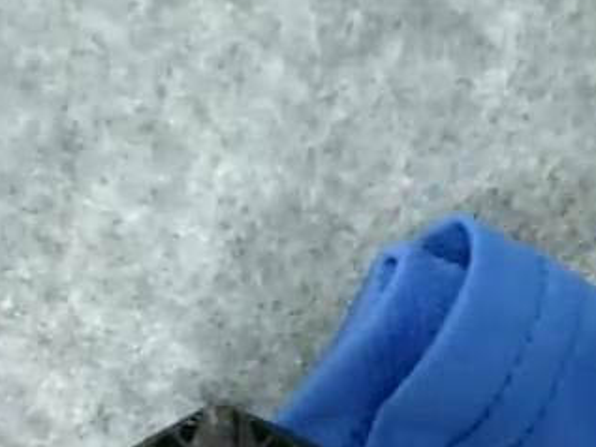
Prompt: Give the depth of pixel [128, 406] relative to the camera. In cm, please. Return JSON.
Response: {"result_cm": 15.3}

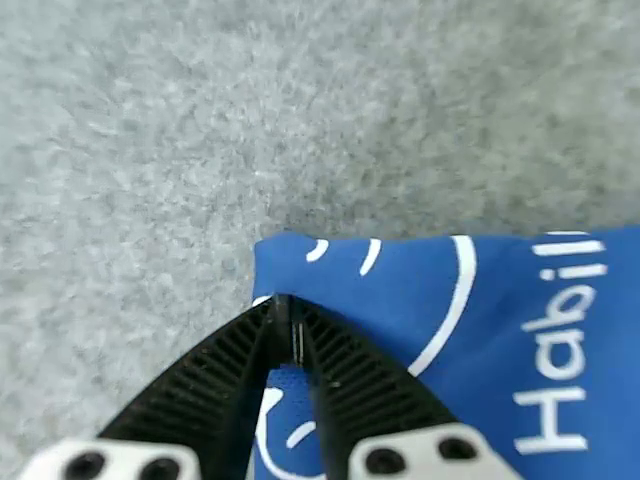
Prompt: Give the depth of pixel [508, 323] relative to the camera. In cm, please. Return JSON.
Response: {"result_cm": 12.9}

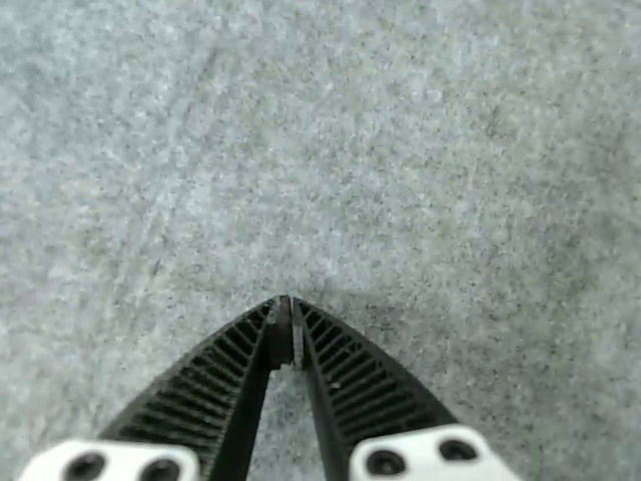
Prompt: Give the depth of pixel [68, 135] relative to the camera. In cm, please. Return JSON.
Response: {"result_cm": 15.8}

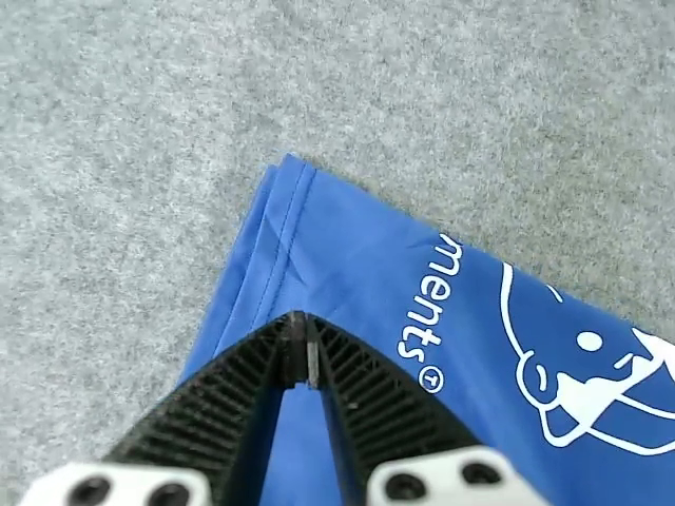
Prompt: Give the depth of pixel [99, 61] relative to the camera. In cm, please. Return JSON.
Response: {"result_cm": 23.5}

